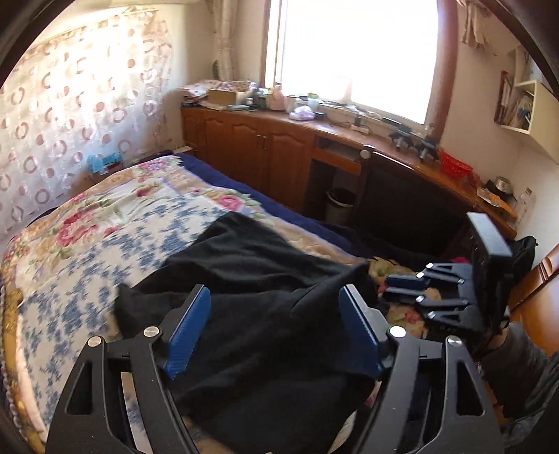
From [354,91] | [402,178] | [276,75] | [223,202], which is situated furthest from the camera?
[276,75]

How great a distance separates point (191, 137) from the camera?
5.864 feet

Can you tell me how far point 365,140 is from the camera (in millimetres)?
1068

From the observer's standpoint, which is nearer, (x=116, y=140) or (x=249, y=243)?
(x=249, y=243)

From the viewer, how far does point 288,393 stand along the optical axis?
0.609 feet

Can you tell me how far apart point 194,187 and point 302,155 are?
2.215 feet

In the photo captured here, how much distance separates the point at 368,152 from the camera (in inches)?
23.92

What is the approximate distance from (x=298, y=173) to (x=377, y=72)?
0.982 m

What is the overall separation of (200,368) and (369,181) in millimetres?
718

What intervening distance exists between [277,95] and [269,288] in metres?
1.563

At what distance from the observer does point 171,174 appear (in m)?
1.042

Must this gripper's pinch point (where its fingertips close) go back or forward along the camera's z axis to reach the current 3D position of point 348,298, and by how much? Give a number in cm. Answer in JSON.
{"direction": "back", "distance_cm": 2.9}

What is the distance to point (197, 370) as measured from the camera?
0.192 metres

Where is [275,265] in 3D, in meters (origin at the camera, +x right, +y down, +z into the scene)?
(0.000, 0.042, 0.302)

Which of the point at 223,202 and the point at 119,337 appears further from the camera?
the point at 223,202

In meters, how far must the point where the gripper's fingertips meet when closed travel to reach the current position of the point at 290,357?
0.131

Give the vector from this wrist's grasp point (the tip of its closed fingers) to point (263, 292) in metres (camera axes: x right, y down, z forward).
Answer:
(-0.014, 0.037, 0.132)

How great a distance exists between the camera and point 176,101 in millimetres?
1598

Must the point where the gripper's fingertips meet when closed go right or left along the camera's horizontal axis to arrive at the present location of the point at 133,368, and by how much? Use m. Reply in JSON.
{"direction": "left", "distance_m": 0.047}

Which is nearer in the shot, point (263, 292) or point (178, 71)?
point (263, 292)

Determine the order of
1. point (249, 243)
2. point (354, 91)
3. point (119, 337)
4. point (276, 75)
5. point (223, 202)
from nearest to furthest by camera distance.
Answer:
point (119, 337), point (249, 243), point (223, 202), point (354, 91), point (276, 75)

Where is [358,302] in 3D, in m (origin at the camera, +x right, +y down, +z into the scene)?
(0.040, 0.032, 0.094)

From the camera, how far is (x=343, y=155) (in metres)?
1.112

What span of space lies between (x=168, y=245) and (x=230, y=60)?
200.1cm

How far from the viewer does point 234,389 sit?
18.2 centimetres

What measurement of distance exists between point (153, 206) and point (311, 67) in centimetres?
152.9

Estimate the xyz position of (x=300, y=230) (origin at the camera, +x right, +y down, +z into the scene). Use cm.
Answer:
(8.9, -1.6, 75.9)
